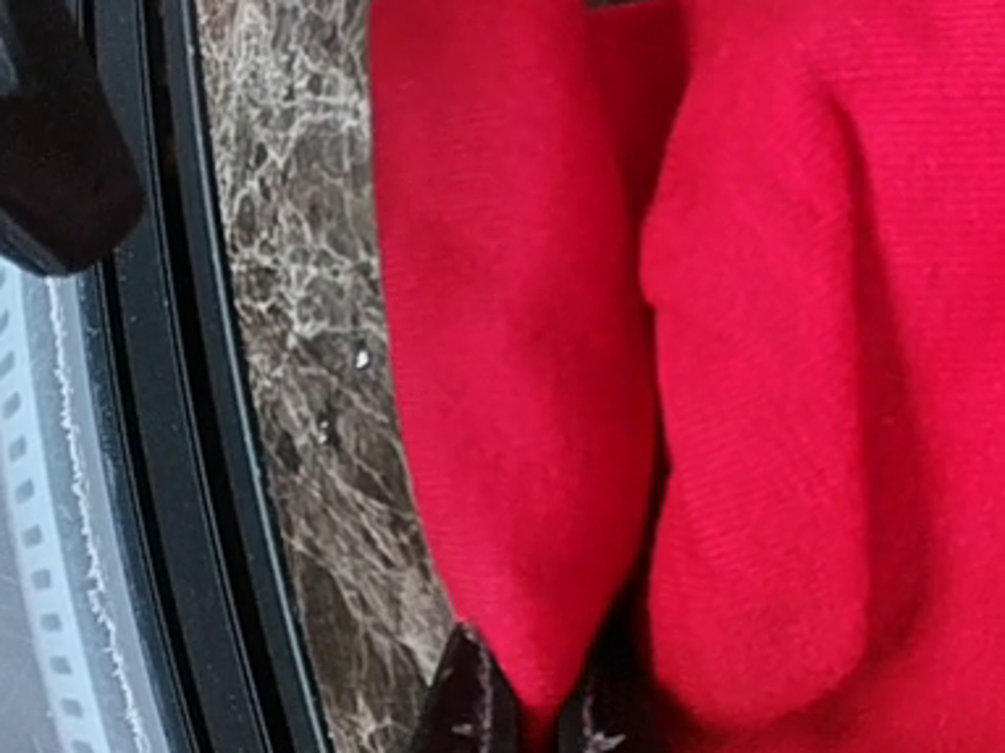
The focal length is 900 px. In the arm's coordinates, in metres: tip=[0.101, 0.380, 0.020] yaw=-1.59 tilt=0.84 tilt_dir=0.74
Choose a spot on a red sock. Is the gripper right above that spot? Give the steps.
Red sock: at (969, 219)
Spot straight below the gripper: (539, 671)
Offset right in the picture ≈ 0.037 m
Offset up in the picture ≈ 0.040 m
Picture right, in the arm's axes = (cos(yaw), sin(yaw)) = (cos(-1.59), sin(-1.59)) = (-0.019, -1.000)
Picture up, in the arm's axes = (-sin(yaw), cos(yaw)) = (1.000, -0.019)
Move = offset right × picture right + offset up × picture up = 0.037 × (-0.019, -1.000) + 0.040 × (1.000, -0.019) = (0.039, -0.038) m
Target = tip + move = (0.101, 0.380) + (0.039, -0.038) = (0.140, 0.342) m
Distance to move = √(0.039² + (-0.038)²) = 0.054 m
Lined up (within 0.02 m)? 0.054 ≥ 0.02, so no
